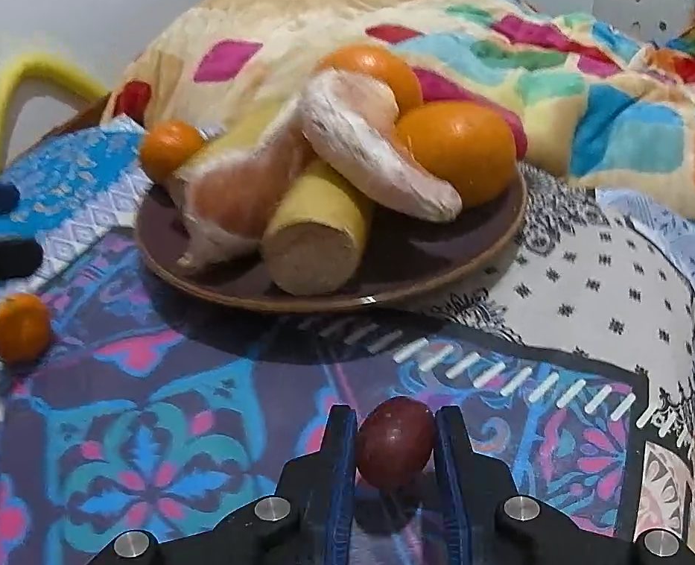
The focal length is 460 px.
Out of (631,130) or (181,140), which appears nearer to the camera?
(181,140)

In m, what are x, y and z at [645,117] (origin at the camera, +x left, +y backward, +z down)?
(-0.308, -0.390, -0.181)

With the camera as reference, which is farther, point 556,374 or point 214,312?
point 214,312

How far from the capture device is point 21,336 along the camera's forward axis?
163 mm

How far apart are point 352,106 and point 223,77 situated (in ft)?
1.431

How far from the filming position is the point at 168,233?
210 mm

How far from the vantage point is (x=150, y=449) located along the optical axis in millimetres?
139

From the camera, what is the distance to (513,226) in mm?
183

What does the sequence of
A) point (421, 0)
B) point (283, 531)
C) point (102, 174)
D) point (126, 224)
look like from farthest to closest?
1. point (421, 0)
2. point (102, 174)
3. point (126, 224)
4. point (283, 531)

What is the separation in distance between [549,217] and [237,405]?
0.547 feet

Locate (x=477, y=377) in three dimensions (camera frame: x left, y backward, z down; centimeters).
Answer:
(-4.5, -15.3, 3.3)

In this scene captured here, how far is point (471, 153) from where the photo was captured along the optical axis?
18.5 centimetres

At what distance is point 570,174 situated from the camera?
39.5cm

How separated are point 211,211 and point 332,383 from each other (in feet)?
0.247

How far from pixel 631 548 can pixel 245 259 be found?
17.6cm

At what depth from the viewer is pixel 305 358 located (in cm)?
16.5

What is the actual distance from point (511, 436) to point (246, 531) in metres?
0.095

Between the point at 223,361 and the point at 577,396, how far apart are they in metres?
0.128

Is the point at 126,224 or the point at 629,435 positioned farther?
the point at 126,224

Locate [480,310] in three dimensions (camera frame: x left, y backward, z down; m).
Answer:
(-0.051, -0.173, 0.011)

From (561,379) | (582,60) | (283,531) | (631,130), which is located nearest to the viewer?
(283,531)

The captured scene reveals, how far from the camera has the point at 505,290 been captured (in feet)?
0.590

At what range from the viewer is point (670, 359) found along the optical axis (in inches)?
5.78
